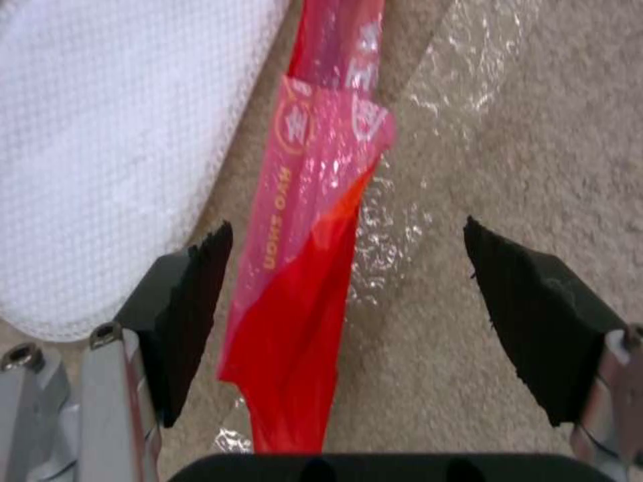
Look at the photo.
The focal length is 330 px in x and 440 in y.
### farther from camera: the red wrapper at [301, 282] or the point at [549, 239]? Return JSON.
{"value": "point at [549, 239]"}

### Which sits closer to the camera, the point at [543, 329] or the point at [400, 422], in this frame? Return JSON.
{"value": "point at [543, 329]"}

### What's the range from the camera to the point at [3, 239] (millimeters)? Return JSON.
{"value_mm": 148}

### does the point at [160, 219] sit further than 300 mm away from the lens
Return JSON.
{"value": false}

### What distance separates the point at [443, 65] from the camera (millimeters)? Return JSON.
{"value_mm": 173}

